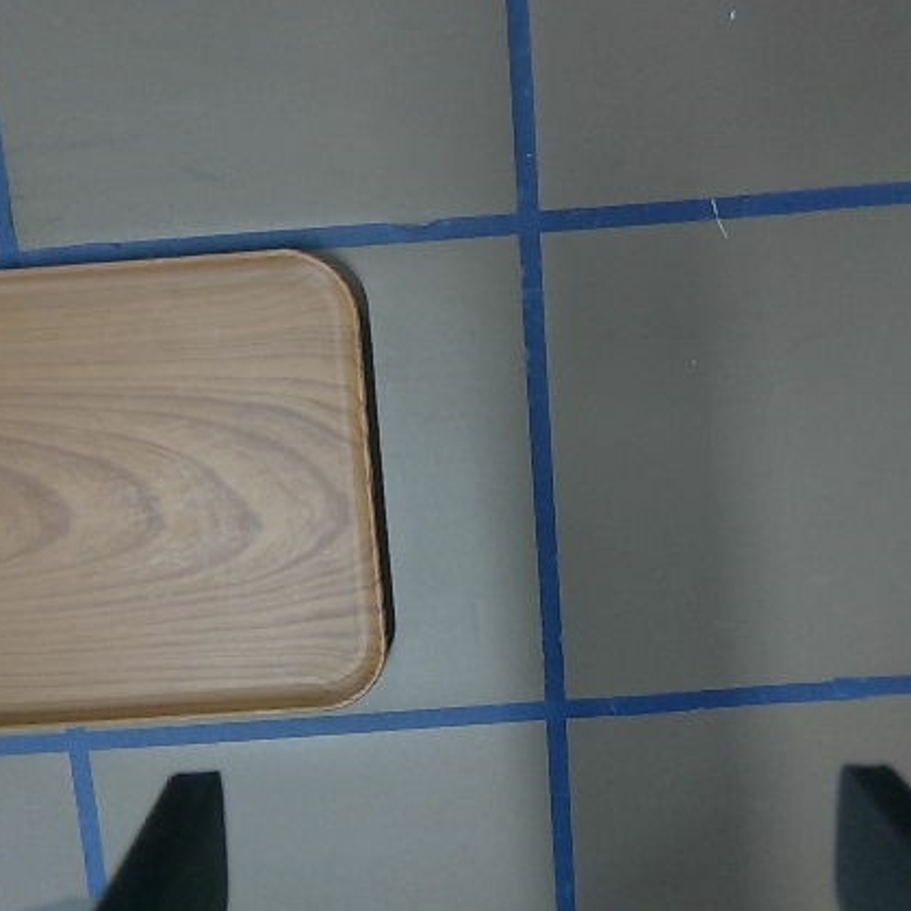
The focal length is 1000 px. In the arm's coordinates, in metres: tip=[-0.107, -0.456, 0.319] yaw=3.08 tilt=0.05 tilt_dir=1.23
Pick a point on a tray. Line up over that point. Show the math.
Tray: pixel (61, 495)
Where the gripper would land: (482, 445)
Gap right in the image ~ -0.203 m
Gap up in the image ~ -0.024 m
Image right, in the arm's axes = (cos(yaw), sin(yaw)) = (cos(3.08), sin(3.08)) = (-0.998, 0.062)
Image up, in the arm's axes = (-sin(yaw), cos(yaw)) = (-0.062, -0.998)
Move = gap right * image right + gap up * image up = -0.203 * (-0.998, 0.062) + (-0.024) * (-0.062, -0.998) = (0.204, 0.011) m
Target = tip + move = (-0.107, -0.456) + (0.204, 0.011) = (0.097, -0.445) m
Length of the move = sqrt(0.204**2 + 0.011**2) = 0.204 m
Already lined up (within 0.02 m)? 0.204 >= 0.02, so no
